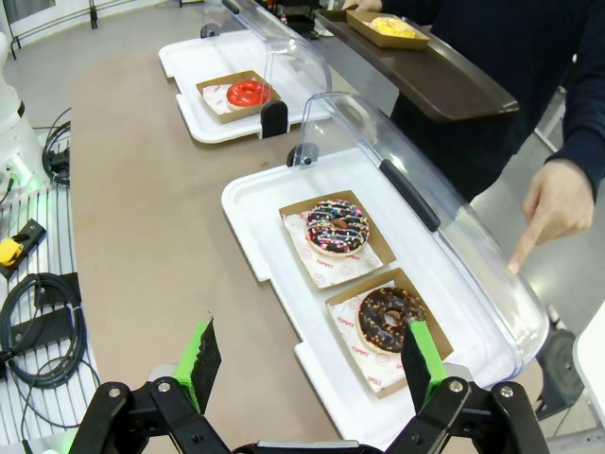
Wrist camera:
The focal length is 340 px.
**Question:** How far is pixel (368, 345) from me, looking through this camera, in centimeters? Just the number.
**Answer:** 43

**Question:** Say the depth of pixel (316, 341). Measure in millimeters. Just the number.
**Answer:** 427

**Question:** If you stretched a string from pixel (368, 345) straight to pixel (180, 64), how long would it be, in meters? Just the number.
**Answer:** 0.78

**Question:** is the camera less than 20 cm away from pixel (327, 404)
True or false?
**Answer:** False

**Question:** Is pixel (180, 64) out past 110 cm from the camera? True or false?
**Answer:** False

